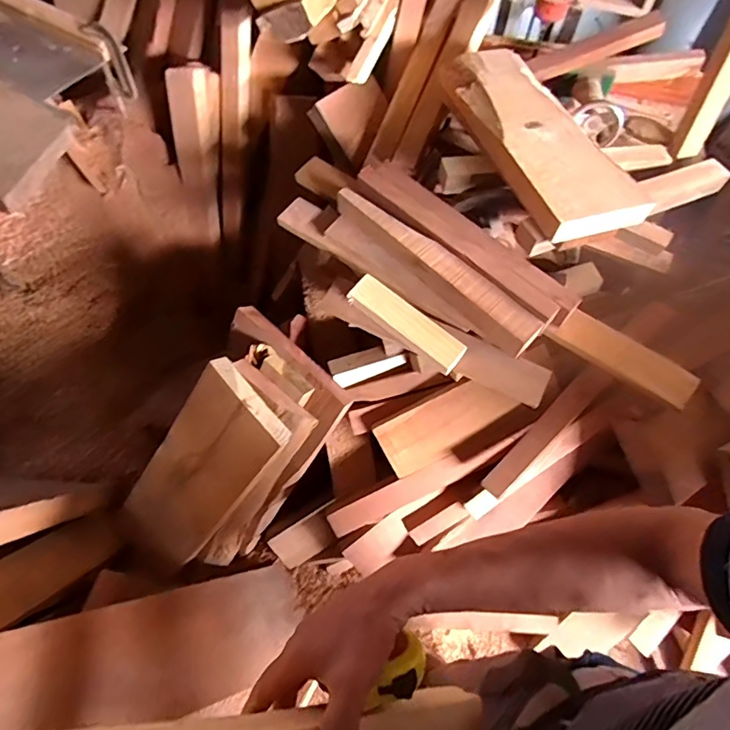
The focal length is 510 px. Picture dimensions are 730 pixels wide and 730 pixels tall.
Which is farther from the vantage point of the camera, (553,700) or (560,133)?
(560,133)

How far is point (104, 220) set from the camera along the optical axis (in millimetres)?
1334

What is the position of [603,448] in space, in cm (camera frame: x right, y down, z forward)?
(57.2, 20.0, 122.0)

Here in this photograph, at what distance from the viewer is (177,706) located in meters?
0.882

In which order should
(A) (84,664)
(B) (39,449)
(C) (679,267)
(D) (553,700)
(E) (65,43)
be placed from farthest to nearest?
(C) (679,267) > (B) (39,449) > (E) (65,43) > (A) (84,664) > (D) (553,700)

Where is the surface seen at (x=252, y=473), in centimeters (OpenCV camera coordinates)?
(-21.9, 21.1, 98.6)

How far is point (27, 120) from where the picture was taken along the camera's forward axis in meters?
0.990

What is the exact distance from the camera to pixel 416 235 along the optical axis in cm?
90.7

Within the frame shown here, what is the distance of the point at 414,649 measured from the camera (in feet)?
1.363

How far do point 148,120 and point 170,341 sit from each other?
571 mm

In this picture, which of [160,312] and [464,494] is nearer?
[464,494]

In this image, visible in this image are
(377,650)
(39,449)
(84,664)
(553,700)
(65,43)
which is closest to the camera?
(377,650)

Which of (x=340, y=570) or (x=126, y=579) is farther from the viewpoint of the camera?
(x=340, y=570)

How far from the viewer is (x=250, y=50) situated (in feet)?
3.783

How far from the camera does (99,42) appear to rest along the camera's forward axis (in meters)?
1.112

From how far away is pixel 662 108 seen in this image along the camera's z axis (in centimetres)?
112.7

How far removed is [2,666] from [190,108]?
3.866 feet

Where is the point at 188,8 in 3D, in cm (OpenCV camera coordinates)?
(-42.4, -85.7, 122.1)

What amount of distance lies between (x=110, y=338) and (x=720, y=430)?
4.618ft

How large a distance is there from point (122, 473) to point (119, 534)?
160 mm

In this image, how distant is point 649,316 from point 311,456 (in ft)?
3.112

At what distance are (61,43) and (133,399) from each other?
847 mm

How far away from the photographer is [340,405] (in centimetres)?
96.2
